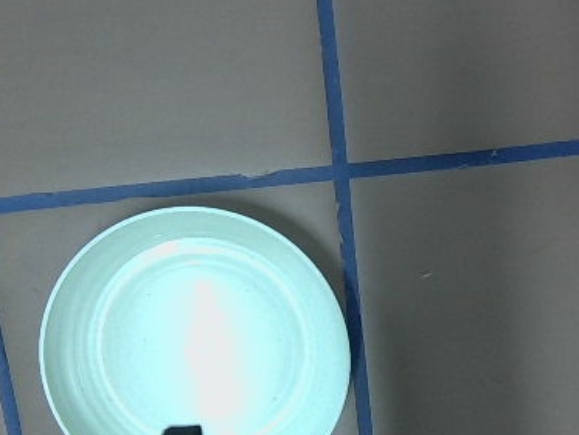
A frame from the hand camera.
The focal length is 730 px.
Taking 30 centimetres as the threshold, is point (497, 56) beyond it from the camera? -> Yep.
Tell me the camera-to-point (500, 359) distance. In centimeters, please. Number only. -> 47.4
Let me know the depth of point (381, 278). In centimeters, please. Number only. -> 47.4
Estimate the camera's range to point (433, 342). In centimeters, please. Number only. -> 47.7
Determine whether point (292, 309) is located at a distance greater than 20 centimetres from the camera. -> Yep.
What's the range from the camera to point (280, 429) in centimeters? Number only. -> 48.2
